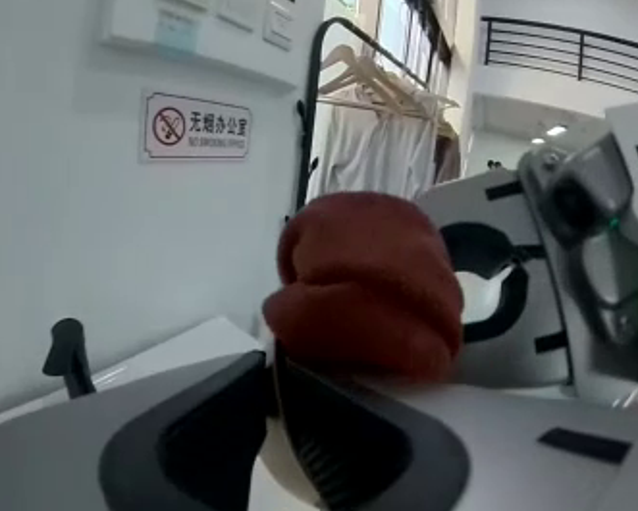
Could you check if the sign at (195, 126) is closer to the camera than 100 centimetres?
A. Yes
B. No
A.
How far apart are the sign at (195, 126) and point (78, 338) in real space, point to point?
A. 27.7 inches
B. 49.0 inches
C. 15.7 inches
C.
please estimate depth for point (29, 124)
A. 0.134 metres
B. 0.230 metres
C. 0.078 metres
B.
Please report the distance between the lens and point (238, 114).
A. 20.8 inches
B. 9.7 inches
A.
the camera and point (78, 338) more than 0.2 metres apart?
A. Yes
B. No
A.
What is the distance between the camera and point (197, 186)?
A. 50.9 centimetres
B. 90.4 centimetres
A.
